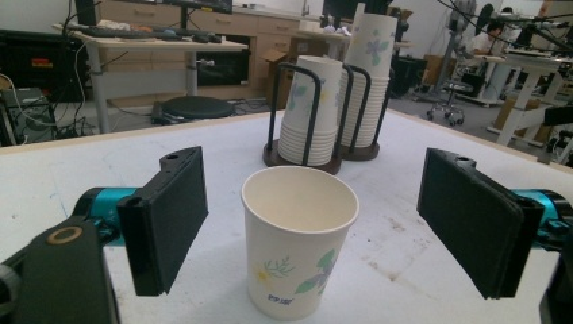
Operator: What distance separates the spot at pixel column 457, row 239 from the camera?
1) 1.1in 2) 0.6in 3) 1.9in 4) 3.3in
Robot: 4)
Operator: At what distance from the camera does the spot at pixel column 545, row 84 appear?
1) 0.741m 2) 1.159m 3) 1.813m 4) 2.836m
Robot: 4)
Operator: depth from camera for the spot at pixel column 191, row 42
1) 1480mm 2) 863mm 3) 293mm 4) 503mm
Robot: 1)
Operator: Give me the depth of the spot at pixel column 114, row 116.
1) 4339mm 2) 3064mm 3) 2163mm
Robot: 3)
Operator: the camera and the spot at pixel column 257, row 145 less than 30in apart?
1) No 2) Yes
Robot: 2)
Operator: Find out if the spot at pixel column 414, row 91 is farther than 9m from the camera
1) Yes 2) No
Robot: 2)
